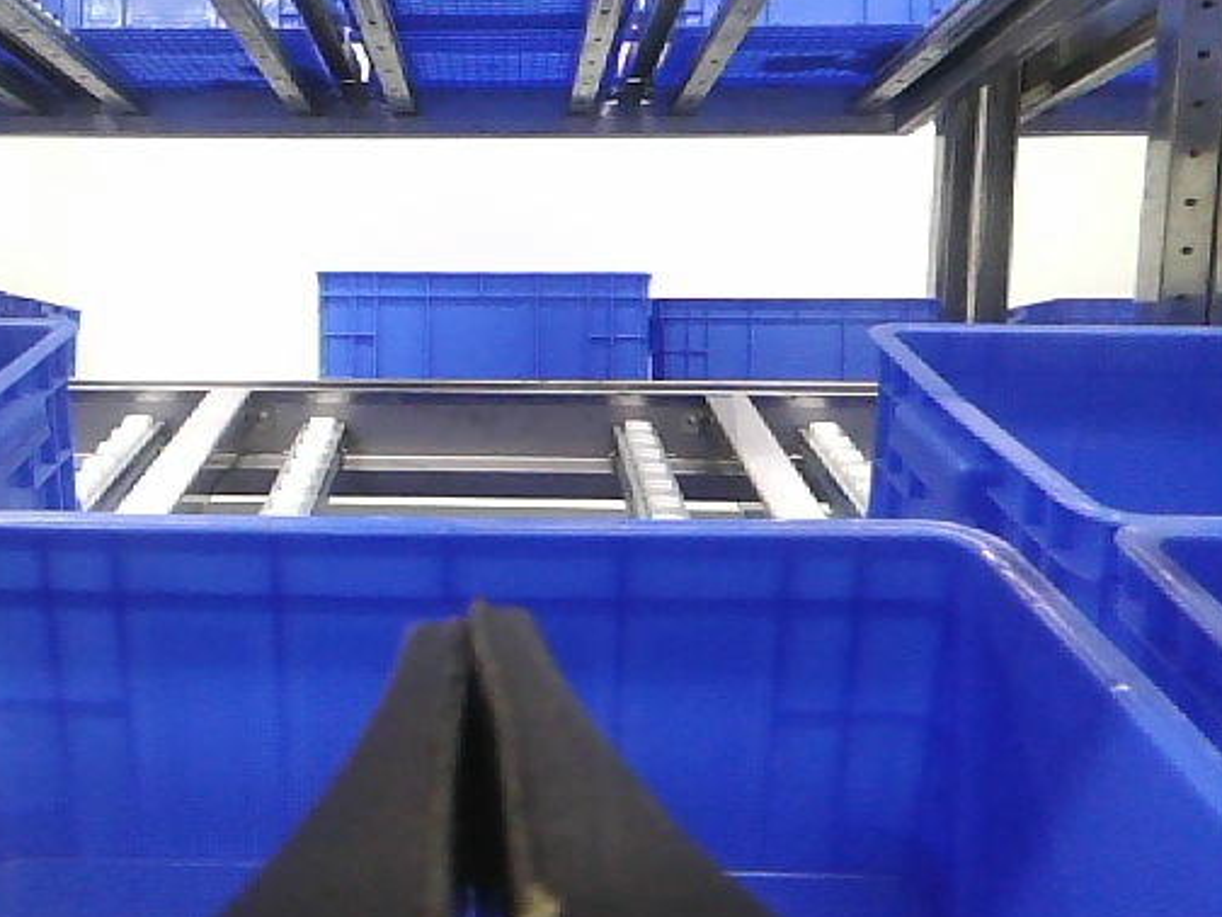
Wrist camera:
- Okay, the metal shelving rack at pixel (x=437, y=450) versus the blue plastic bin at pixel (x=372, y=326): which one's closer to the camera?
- the metal shelving rack
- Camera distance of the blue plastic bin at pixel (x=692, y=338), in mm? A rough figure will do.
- 1519 millimetres
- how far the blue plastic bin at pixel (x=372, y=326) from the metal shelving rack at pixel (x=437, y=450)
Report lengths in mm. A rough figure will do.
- 279 millimetres
